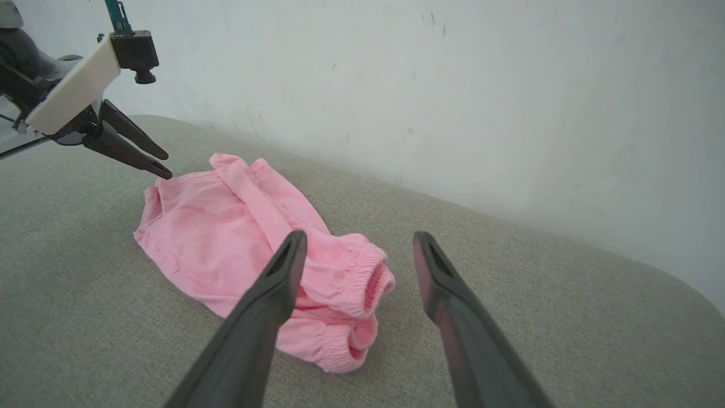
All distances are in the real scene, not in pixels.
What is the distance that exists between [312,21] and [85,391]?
0.516 m

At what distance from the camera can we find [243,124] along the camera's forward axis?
66.5 cm

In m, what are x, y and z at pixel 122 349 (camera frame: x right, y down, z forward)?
(-0.182, 0.112, 0.206)

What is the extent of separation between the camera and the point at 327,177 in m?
0.412

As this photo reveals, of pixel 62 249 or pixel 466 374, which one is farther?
pixel 62 249

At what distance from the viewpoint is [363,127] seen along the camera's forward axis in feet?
1.723

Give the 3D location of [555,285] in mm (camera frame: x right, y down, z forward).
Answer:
(198, 84, 279)

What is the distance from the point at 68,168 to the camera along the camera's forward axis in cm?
39.7

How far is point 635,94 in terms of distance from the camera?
12.62 inches

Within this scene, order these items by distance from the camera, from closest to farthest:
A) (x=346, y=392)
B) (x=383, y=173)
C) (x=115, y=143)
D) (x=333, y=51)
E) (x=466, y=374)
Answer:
(x=466, y=374)
(x=346, y=392)
(x=115, y=143)
(x=333, y=51)
(x=383, y=173)

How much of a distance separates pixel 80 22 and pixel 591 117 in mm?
1108

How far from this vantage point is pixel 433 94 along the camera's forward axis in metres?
0.432

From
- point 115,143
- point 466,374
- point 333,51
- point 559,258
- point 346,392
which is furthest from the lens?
point 333,51

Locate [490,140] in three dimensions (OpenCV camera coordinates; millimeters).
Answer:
(202, -97, 433)

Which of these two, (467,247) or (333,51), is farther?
(333,51)

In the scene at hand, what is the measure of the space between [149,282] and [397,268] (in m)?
0.230

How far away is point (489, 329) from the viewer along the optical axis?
0.066 meters

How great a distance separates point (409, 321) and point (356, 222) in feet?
0.428

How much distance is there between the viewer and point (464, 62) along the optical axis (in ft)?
1.274

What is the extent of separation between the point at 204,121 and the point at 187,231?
561 millimetres

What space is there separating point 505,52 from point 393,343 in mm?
376

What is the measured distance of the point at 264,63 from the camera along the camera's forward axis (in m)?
0.537

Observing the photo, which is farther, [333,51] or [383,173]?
[383,173]
